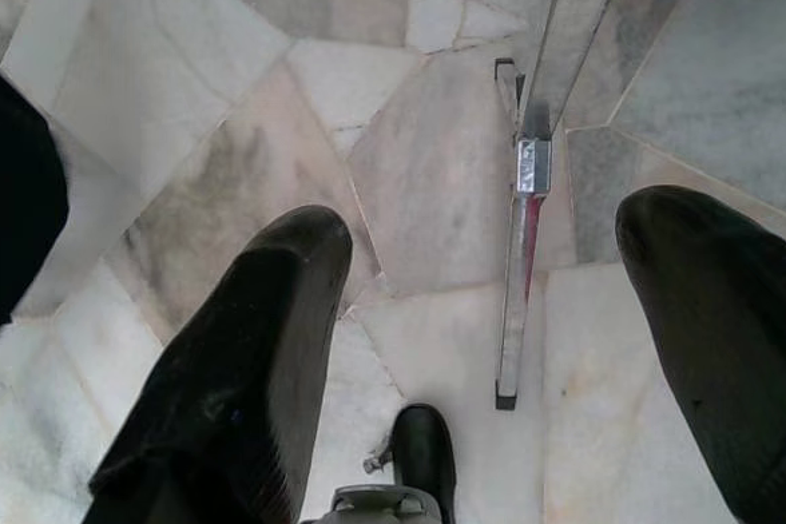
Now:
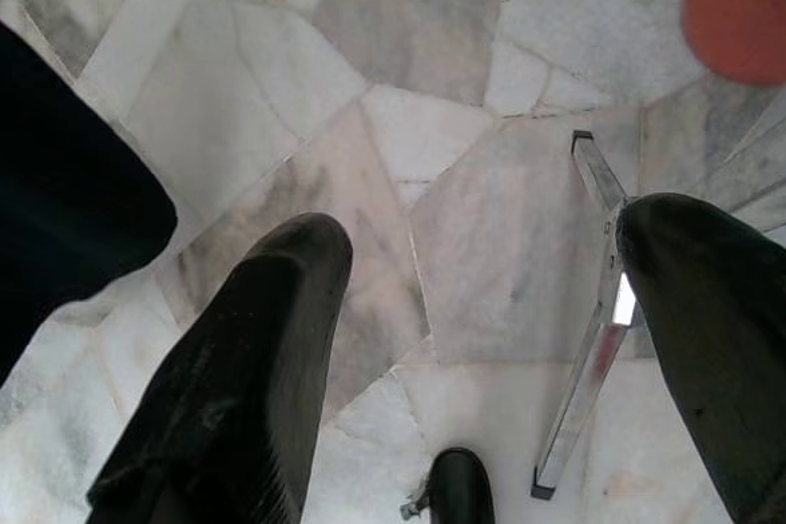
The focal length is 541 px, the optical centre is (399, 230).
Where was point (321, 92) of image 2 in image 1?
[246, 54]
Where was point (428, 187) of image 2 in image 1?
[362, 131]
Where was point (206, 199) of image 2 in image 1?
[145, 175]
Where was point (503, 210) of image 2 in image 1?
[436, 143]
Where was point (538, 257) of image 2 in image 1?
[474, 183]
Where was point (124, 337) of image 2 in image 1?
[82, 321]
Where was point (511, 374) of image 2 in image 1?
[463, 298]
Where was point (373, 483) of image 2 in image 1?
[345, 421]
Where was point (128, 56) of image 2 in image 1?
[47, 44]
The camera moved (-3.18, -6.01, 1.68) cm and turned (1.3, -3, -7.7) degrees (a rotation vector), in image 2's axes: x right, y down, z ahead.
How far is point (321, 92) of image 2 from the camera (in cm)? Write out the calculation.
Same point in image 1: (246, 54)
Lens distortion: small
Corrected for the turn = (246, 54) rotated by (-1.3, 3, 7.7) degrees = (301, 53)
Disparity in y = 53 − 92 = -39 px
Pixels from centre = 53 − 230 = -177 px
Depth = (focal length × move down − pixels from centre × move ahead) / disparity = (541 × (-6.01) − (-177) × 1.68) / (-39) = (-3251.41 − (-297.36)) / (-39) = -2954.05 / (-39) = 75.7 cm
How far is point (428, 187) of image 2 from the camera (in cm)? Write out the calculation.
Same point in image 1: (362, 131)
Lens distortion: small
Corrected for the turn = (362, 131) rotated by (-1.3, 3, 7.7) degrees = (403, 142)
Disparity in y = 142 − 187 = -45 px
Pixels from centre = 142 − 230 = -88 px
Depth = (focal length × move down − pixels from centre × move ahead) / disparity = (541 × (-6.01) − (-88) × 1.68) / (-45) = (-3251.41 − (-147.84)) / (-45) = -3103.57 / (-45) = 69.0 cm
